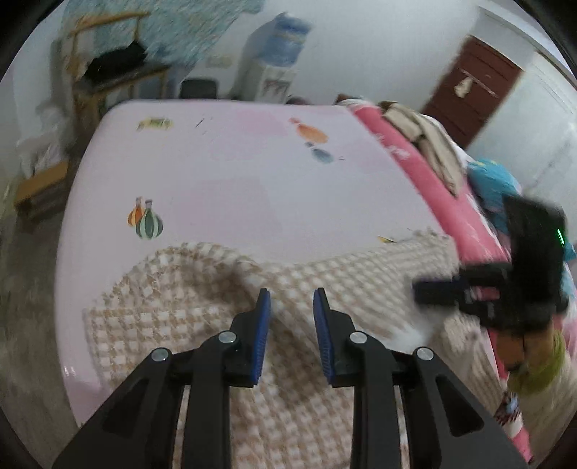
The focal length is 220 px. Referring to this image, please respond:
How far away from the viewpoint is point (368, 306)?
0.18m

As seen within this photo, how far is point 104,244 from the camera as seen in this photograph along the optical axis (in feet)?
0.53

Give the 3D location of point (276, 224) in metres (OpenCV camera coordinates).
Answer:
(-0.014, -0.020, 0.245)

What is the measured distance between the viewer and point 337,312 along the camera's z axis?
96mm

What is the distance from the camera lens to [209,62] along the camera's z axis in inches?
41.33

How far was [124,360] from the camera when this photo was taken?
0.11m

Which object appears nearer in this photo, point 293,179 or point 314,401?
point 314,401

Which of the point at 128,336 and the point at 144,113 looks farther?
the point at 144,113

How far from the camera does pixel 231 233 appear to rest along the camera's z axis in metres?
0.22

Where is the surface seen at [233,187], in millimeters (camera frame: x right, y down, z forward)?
(-67, -68, 260)

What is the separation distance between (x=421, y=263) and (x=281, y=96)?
155.0 centimetres

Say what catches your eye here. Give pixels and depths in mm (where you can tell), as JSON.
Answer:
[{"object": "wooden chair", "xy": [133, 74]}, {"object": "pink bedsheet", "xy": [445, 205], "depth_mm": 392}, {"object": "large beige-and-white checked fleece garment", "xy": [202, 288], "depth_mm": 151}, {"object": "red floral quilt", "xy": [414, 173], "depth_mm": 427}]

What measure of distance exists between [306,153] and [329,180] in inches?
2.70

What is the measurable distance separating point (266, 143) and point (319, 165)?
0.10 metres

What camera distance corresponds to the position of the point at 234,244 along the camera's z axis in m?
0.21

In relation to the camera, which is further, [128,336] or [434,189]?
[434,189]

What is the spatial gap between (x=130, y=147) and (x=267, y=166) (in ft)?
0.68

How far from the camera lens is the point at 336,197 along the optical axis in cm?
31.3
